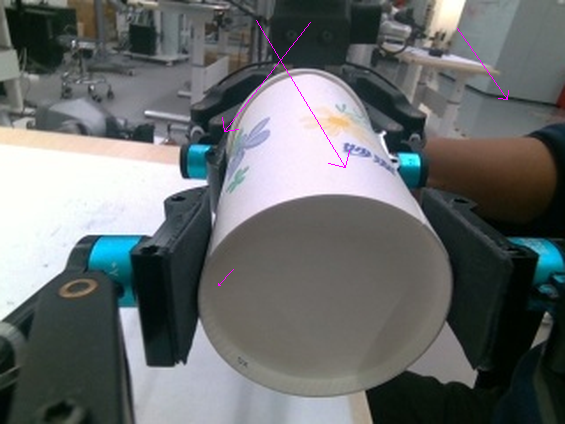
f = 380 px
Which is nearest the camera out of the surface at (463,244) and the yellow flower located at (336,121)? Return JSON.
{"result": "surface at (463,244)"}
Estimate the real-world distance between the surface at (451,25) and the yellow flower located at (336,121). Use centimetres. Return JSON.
{"result_cm": 550.0}
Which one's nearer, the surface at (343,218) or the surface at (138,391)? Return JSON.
{"result": "surface at (343,218)"}
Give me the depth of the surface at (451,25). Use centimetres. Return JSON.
{"result_cm": 468.2}
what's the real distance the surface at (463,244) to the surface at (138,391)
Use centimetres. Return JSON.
{"result_cm": 20.0}
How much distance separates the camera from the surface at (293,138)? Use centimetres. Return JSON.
{"result_cm": 9.9}
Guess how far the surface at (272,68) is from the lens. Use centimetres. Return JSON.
{"result_cm": 21.4}
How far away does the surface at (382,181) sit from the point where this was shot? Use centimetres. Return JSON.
{"result_cm": 8.1}
